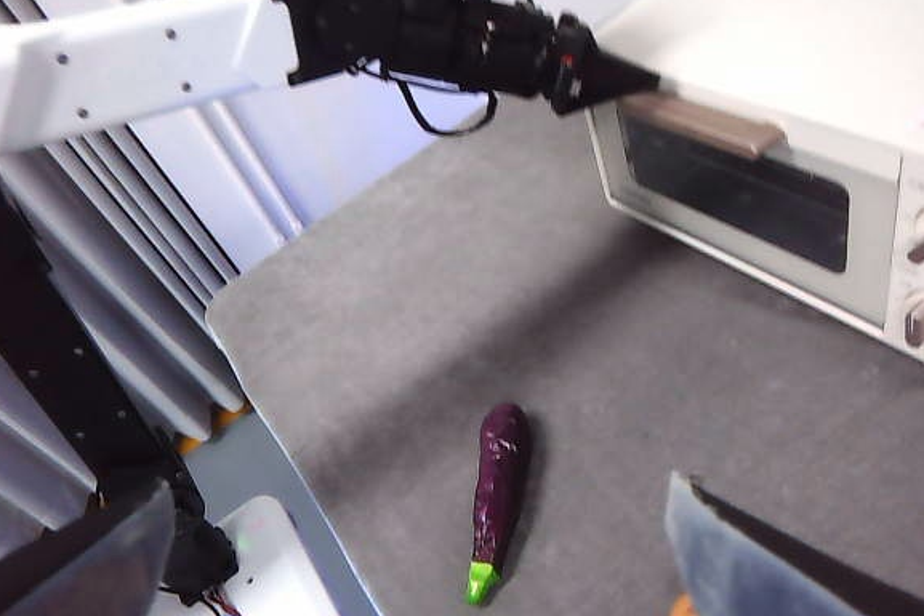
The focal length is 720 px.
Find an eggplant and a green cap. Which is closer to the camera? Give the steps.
Eggplant: at (505, 437), depth: about 58.8 cm
Green cap: at (484, 576), depth: about 9.5 cm
Comparison: 9.5 < 58.8
Closer to the camera: green cap
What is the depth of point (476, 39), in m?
0.490
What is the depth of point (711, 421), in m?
0.572
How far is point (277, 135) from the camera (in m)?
1.497
